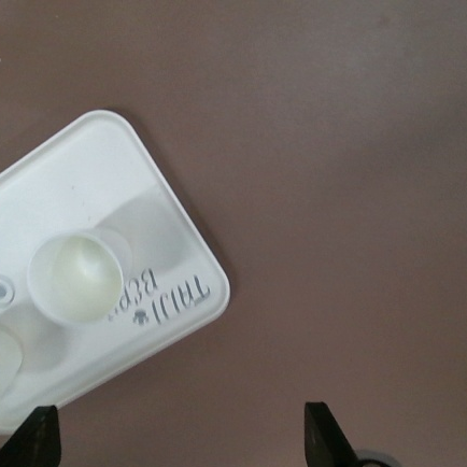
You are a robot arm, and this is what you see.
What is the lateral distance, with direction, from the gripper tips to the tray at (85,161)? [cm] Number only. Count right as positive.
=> -10.2
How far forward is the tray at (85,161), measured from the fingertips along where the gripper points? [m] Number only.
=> 0.237
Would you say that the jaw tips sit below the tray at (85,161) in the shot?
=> yes
